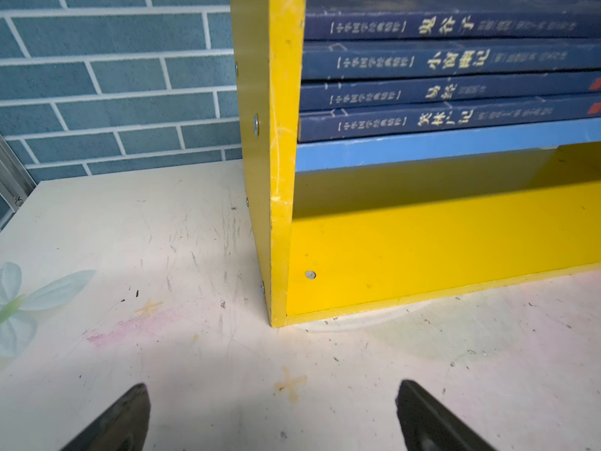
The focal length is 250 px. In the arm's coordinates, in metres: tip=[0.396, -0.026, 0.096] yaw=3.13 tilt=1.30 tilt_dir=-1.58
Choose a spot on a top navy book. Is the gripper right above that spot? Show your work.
Top navy book: pixel (338, 19)
Where the gripper would land: (273, 443)
Offset right in the image ≈ 0.024 m
Offset up in the image ≈ 0.087 m
Image right, in the arm's axes = (cos(yaw), sin(yaw)) = (cos(3.13), sin(3.13)) = (-1.000, 0.012)
Image up, in the arm's axes = (-sin(yaw), cos(yaw)) = (-0.012, -1.000)
Move = offset right × image right + offset up × image up = 0.024 × (-1.000, 0.012) + 0.087 × (-0.012, -1.000) = (-0.025, -0.087) m
New position = tip + move = (0.396, -0.026) + (-0.025, -0.087) = (0.371, -0.113) m
Distance to move = √((-0.025)² + (-0.087)²) = 0.091 m
Lined up (within 0.02 m)? 0.091 ≥ 0.02, so no
